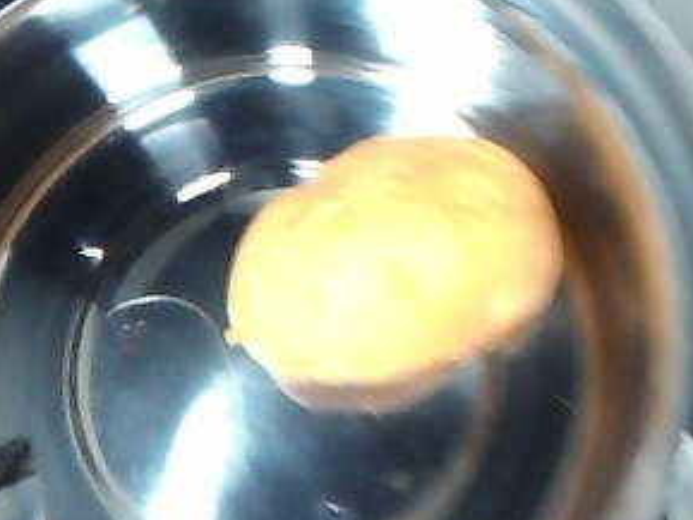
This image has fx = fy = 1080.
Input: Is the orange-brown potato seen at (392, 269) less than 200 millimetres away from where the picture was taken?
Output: No.
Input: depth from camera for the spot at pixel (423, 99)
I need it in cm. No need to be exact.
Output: 30
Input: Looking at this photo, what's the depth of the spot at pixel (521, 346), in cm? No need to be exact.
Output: 32
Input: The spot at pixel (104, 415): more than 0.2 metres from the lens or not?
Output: Yes.
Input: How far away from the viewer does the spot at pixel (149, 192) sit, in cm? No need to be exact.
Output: 34
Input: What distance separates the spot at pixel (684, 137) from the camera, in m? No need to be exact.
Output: 0.25
